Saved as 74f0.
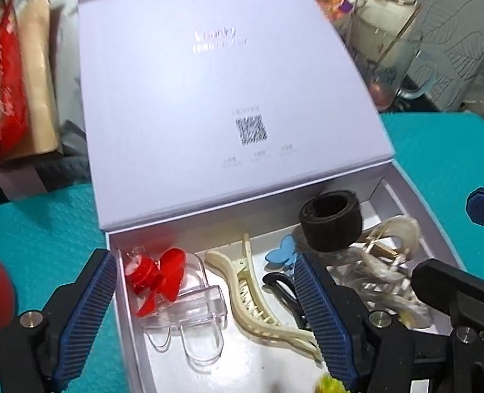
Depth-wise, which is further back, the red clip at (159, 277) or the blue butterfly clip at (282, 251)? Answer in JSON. {"estimate": "blue butterfly clip"}
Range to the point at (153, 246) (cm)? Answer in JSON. {"estimate_cm": 21.3}
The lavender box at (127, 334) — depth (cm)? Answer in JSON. {"estimate_cm": 16.5}
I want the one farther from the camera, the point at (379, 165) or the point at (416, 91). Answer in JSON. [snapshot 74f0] {"estimate": "point at (416, 91)"}
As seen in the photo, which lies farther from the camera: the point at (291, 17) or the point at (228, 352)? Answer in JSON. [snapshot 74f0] {"estimate": "point at (291, 17)"}
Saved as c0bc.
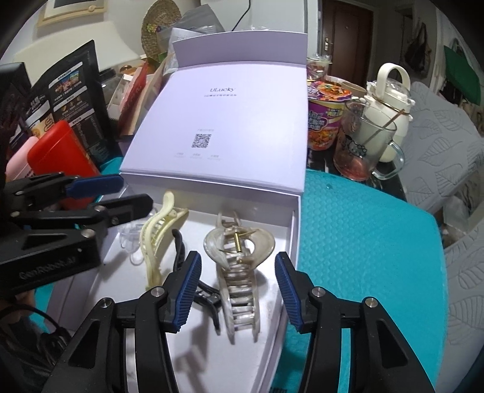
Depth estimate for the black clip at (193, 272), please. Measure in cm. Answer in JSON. {"estimate_cm": 9.5}
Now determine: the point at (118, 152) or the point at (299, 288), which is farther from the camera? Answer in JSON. {"estimate": "point at (118, 152)"}
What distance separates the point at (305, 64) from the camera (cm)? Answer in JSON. {"estimate_cm": 21.2}
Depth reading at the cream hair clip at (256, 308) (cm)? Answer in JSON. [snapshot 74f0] {"estimate_cm": 21.1}
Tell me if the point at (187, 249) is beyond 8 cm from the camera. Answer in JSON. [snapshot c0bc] {"estimate": true}
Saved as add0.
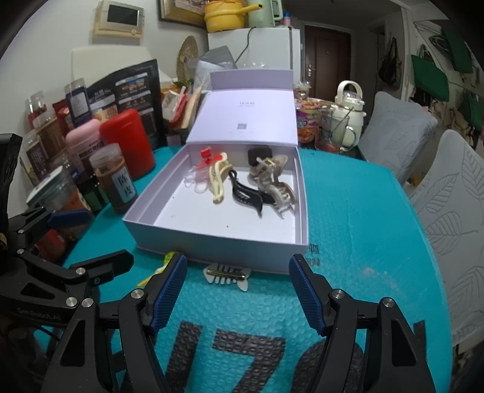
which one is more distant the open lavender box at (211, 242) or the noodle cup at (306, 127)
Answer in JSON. {"estimate": "noodle cup"}
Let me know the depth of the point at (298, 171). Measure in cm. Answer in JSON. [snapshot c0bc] {"estimate_cm": 16.5}
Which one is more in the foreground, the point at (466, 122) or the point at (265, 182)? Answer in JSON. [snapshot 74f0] {"estimate": "point at (265, 182)"}
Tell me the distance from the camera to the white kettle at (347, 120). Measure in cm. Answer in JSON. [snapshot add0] {"estimate_cm": 35.2}
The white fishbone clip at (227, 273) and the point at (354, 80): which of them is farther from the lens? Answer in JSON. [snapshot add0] {"estimate": "point at (354, 80)"}
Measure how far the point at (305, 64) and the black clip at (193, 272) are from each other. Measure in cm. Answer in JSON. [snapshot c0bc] {"estimate_cm": 30.8}
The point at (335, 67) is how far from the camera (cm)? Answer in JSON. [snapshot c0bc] {"estimate_cm": 229.5}
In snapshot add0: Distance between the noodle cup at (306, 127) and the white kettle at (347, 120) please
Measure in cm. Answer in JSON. {"estimate_cm": 12.1}
